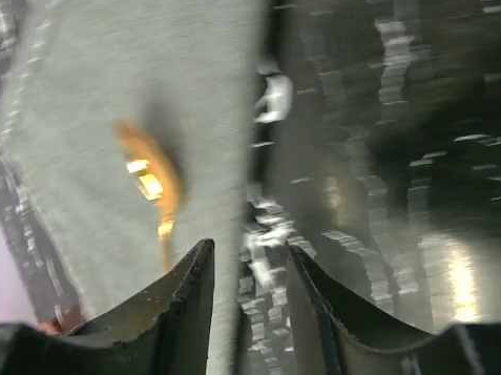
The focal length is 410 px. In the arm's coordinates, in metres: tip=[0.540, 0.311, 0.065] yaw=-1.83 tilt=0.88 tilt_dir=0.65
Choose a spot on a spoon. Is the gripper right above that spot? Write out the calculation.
Spoon: at (150, 180)
Going straight down, the gripper lands at: (319, 216)
Error right in the image ≈ -0.101 m
Error up in the image ≈ -0.001 m
Image right, in the arm's axes = (cos(yaw), sin(yaw)) = (cos(-1.83), sin(-1.83)) = (-0.256, -0.967)
Image up, in the arm's axes = (-sin(yaw), cos(yaw)) = (0.967, -0.256)
Move = error right × image right + error up × image up = -0.101 × (-0.256, -0.967) + (-0.001) × (0.967, -0.256) = (0.025, 0.098) m
Goal = tip + move = (0.540, 0.311) + (0.025, 0.098) = (0.565, 0.409) m
Distance to move = √(0.025² + 0.098²) = 0.101 m
Lined up (within 0.02 m)? 0.101 ≥ 0.02, so no
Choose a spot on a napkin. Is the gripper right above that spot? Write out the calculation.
Napkin: at (121, 80)
Going straight down, the gripper lands at: (319, 216)
Error right in the image ≈ -0.142 m
Error up in the image ≈ 0.050 m
Image right, in the arm's axes = (cos(yaw), sin(yaw)) = (cos(-1.83), sin(-1.83)) = (-0.256, -0.967)
Image up, in the arm's axes = (-sin(yaw), cos(yaw)) = (0.967, -0.256)
Move = error right × image right + error up × image up = -0.142 × (-0.256, -0.967) + 0.050 × (0.967, -0.256) = (0.085, 0.125) m
Goal = tip + move = (0.540, 0.311) + (0.085, 0.125) = (0.625, 0.436) m
Distance to move = √(0.085² + 0.125²) = 0.151 m
Lined up (within 0.02 m)? 0.151 ≥ 0.02, so no
